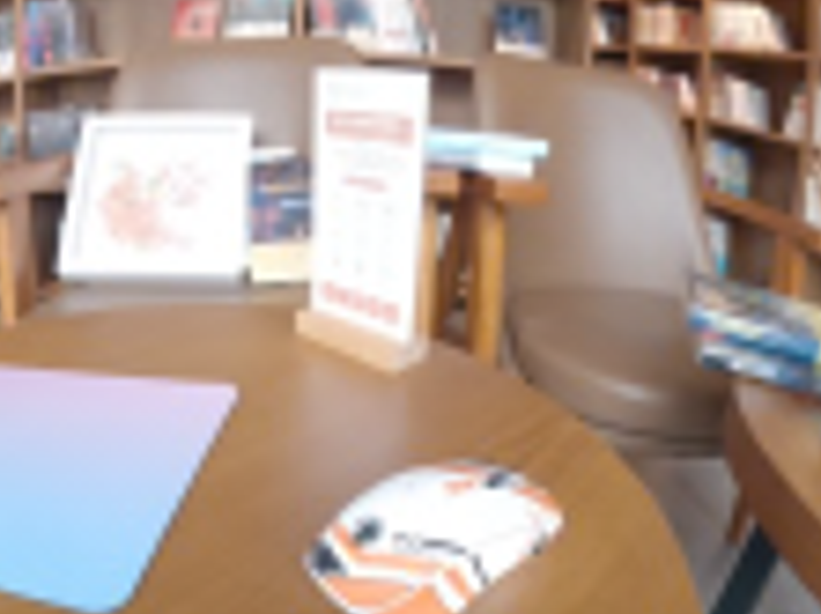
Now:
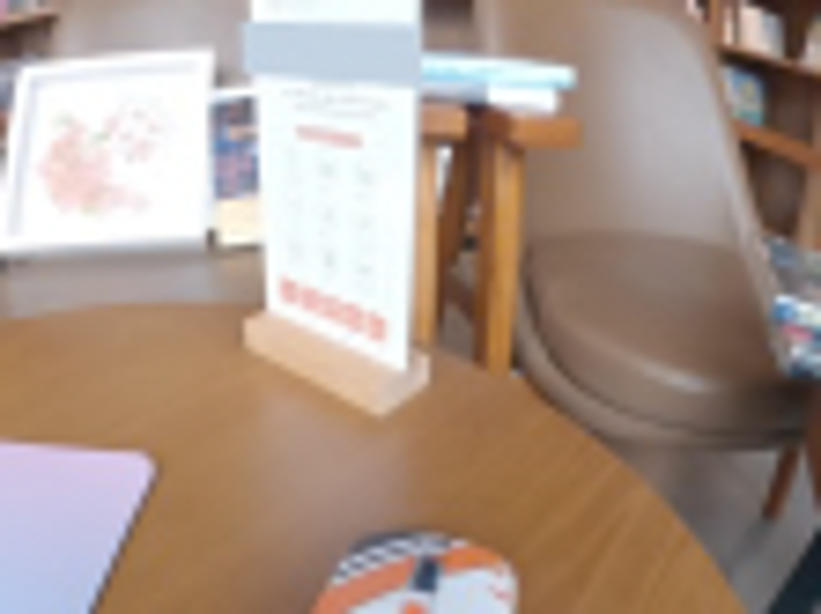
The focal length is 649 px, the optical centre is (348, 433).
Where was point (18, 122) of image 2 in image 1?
[82, 163]
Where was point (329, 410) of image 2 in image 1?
[355, 369]
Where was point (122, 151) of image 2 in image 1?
[171, 197]
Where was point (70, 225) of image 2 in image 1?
[124, 257]
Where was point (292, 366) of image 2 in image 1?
[328, 343]
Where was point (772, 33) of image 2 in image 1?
[758, 106]
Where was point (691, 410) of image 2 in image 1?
[641, 417]
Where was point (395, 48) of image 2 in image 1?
[409, 114]
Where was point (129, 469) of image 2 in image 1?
[214, 397]
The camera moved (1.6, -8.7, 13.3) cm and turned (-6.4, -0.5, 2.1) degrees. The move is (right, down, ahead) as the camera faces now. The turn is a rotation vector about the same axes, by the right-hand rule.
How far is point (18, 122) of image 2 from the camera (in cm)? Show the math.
Same point in image 1: (82, 163)
Lens distortion: too large to triangulate
Depth by eye ≈ 72.8 cm
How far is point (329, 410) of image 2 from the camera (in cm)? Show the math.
Same point in image 1: (355, 369)
Lens distortion: small
Without the rotation = (355, 369) rotated by (6.4, 0.5, -2.1) degrees = (357, 294)
Disparity in y = 294 - 410 = -116 px
Pixels from centre = 294 - 433 = -139 px
Depth = (focal length × move down - pixels from centre × move ahead) / disparity = (649 × (-8.7) - (-139) × 13.3) / (-116) = (-5646.3 - (-1848.7)) / (-116) = -3797.6 / (-116) = 32.7 cm
